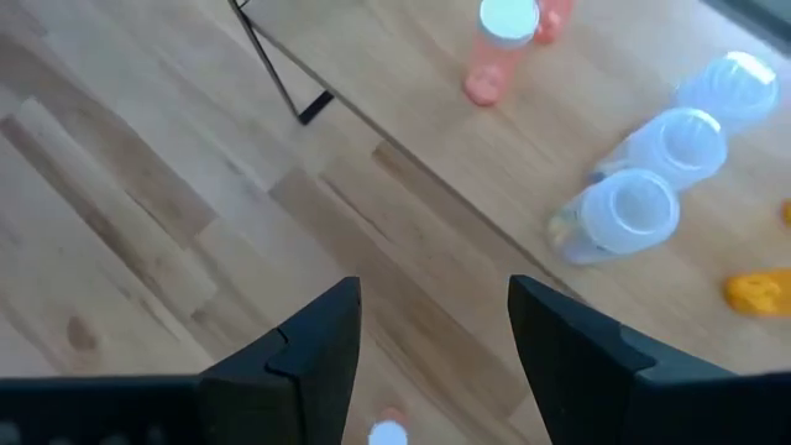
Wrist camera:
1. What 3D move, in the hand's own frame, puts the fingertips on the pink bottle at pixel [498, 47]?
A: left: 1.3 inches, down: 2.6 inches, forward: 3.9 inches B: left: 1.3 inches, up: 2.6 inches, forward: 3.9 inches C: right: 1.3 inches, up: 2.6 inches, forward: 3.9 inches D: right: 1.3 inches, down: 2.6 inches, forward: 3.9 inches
C
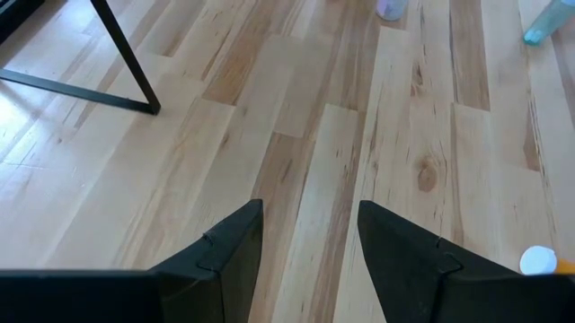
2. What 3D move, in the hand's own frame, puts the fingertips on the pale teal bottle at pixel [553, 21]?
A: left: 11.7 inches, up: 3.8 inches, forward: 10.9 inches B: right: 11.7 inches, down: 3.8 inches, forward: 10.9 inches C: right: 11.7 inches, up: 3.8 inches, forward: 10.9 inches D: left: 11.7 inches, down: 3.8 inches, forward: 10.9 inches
C
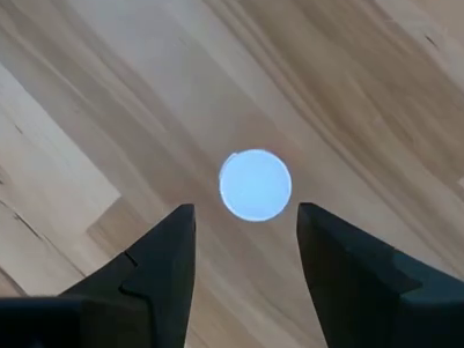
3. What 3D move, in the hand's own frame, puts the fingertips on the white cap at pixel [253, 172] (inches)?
right: 0.1 inches, up: 0.1 inches, forward: 1.2 inches
